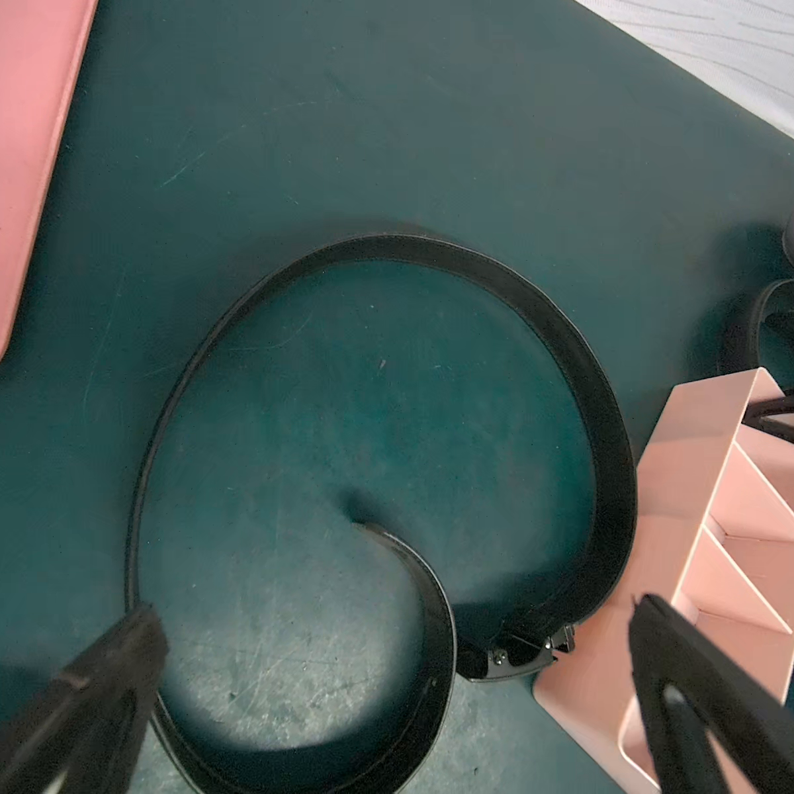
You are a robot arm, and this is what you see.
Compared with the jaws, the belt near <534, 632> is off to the right.
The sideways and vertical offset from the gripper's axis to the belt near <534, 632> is 9.3 cm to the right and 16.0 cm down.
